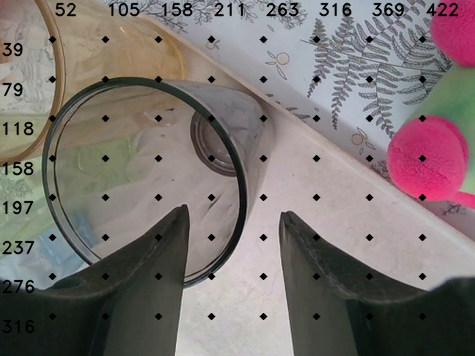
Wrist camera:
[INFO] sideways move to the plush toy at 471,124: Right by 11 centimetres
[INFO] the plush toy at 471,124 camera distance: 17 centimetres
